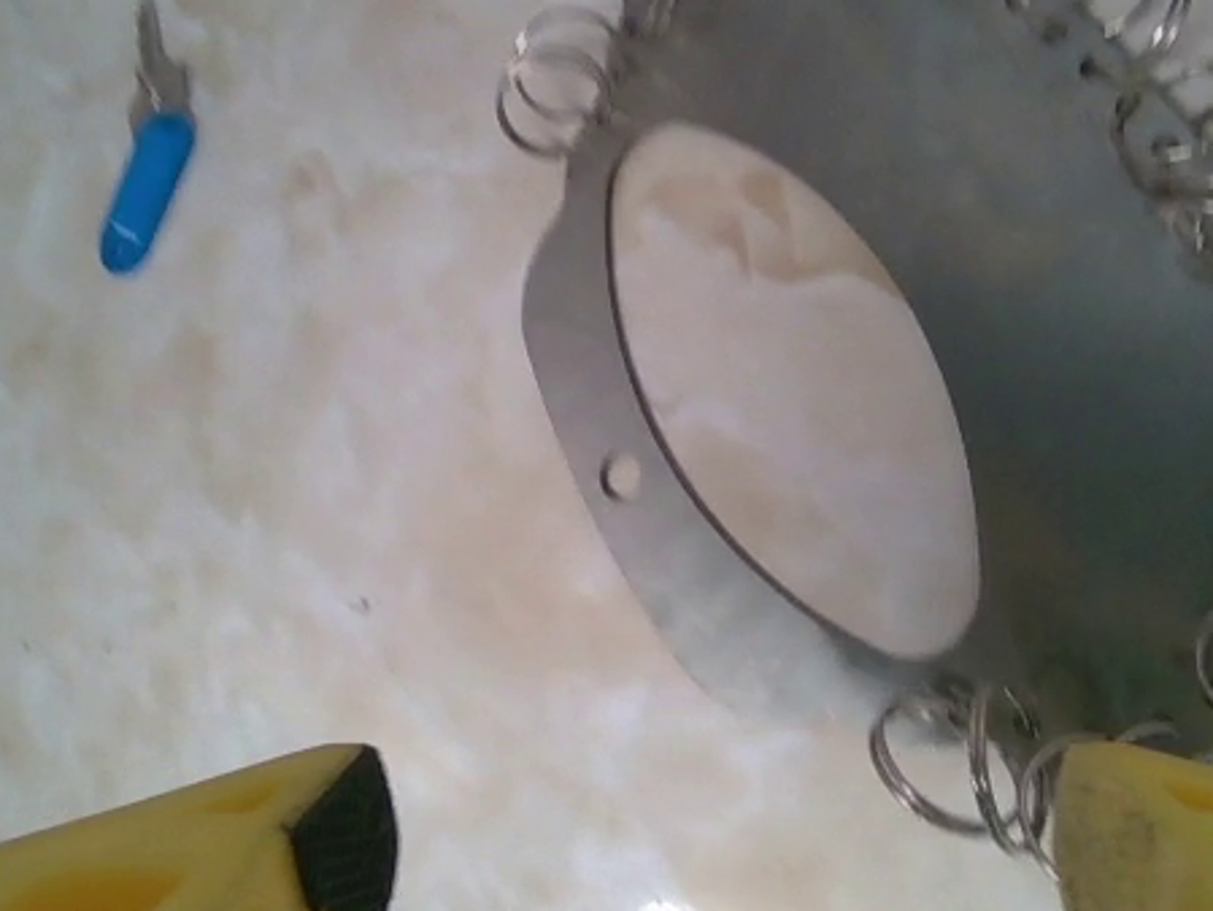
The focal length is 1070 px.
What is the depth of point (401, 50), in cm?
25.8
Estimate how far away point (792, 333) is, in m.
0.187
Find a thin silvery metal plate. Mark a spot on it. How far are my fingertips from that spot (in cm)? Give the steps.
Where the fingertips would meet: at (723, 797), depth ≈ 9.3 cm
Thin silvery metal plate: at (1133, 425), depth ≈ 15.6 cm
Ahead = object depth − fingertip depth = 15.6 − 9.3 = 6.3 cm
Right of the fingertips ≈ 6.1 cm
Down from the fingertips ≈ -3.1 cm
Distance = √(ahead² + right² + down²) = √(6.3² + 6.1² + (-3.1)²) = 9.3 cm
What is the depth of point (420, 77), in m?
0.252
